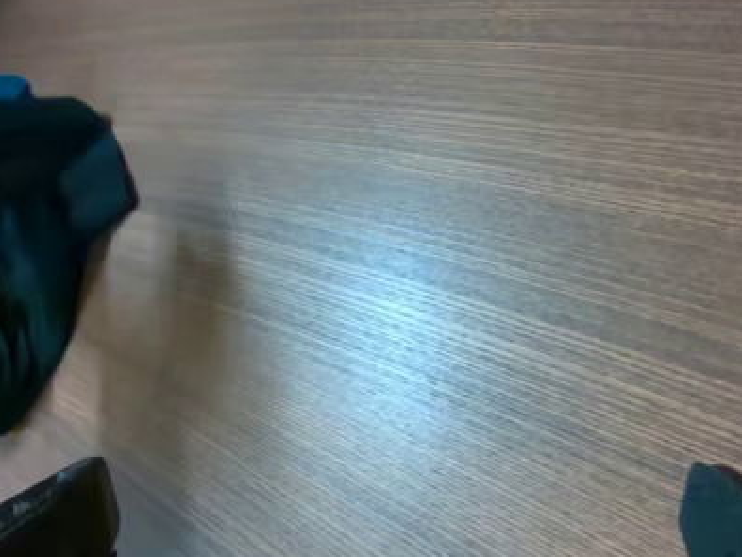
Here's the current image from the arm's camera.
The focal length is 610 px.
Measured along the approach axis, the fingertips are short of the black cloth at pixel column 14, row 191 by 33.8 centimeters.
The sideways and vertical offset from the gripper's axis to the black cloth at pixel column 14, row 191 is 28.4 centimeters left and 5.9 centimeters down.
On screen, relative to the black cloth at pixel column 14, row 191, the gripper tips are lower.
